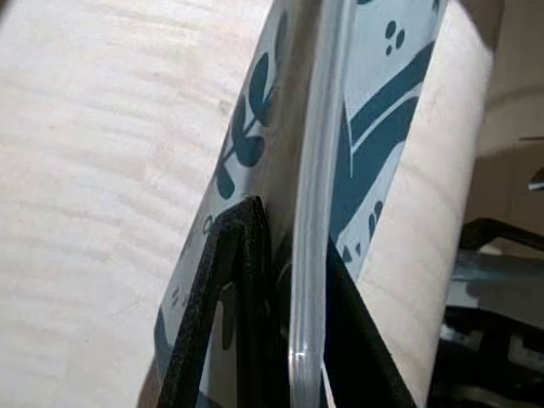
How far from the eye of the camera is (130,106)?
0.894ft

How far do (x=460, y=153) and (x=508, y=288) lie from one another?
61.2cm

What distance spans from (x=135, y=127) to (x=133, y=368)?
0.09 meters

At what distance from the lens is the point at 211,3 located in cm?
30.1

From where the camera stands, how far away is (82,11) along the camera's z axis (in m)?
0.29

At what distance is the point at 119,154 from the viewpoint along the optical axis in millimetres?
263

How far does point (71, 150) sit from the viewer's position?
259 millimetres

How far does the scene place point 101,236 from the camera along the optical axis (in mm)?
248

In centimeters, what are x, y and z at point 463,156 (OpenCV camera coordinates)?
(7.9, -1.9, 30.4)

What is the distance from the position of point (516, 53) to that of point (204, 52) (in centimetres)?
112.2

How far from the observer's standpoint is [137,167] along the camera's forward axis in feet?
0.86

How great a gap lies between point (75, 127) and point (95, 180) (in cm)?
2.4

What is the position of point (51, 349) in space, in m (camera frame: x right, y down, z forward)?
(-0.075, 0.049, 0.228)

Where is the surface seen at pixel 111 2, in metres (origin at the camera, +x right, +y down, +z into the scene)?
(-0.067, -0.083, 0.291)

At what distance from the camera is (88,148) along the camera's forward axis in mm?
261

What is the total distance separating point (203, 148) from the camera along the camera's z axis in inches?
10.68
